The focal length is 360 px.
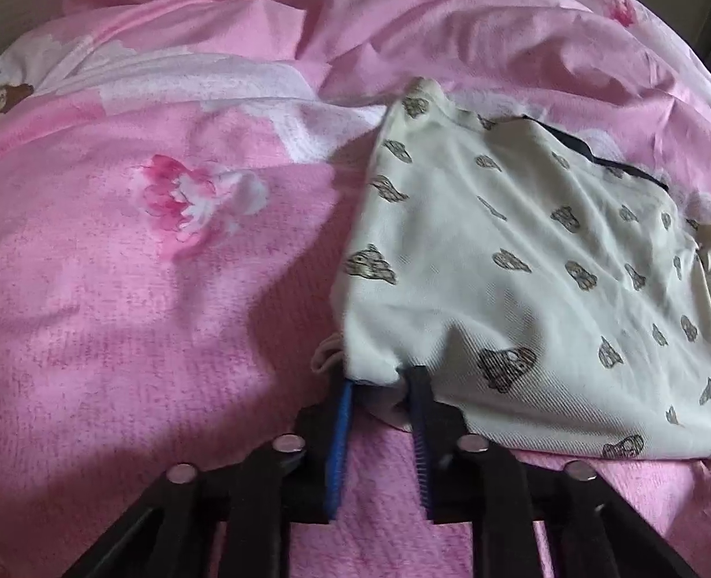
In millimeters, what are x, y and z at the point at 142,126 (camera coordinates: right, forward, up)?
(-127, 167, 94)

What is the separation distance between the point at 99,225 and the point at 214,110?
110mm

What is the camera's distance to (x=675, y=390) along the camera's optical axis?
134 millimetres

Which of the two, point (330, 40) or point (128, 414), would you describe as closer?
point (128, 414)

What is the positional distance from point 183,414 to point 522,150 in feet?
0.835

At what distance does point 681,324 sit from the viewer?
17.3cm

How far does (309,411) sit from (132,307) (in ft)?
0.266

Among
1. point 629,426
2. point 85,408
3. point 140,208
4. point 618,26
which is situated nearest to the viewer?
point 85,408

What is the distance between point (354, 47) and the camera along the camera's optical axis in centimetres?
31.3

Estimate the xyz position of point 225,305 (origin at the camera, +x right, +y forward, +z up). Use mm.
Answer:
(-49, 128, -6)

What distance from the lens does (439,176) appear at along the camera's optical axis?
0.625ft

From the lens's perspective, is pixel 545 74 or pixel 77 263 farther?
pixel 545 74

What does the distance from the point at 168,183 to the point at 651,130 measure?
397 millimetres

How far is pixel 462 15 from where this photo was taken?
27.9 centimetres

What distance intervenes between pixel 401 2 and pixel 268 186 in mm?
290

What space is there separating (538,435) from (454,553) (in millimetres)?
53

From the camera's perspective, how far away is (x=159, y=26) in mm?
253

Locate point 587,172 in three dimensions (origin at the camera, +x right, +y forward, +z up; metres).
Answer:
(0.180, 0.225, 0.091)

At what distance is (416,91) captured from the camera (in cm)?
22.1

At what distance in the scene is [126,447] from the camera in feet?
0.280

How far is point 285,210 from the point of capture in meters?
0.159

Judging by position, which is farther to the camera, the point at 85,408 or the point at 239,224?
the point at 239,224

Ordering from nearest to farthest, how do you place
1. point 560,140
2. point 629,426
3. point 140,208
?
point 629,426
point 140,208
point 560,140
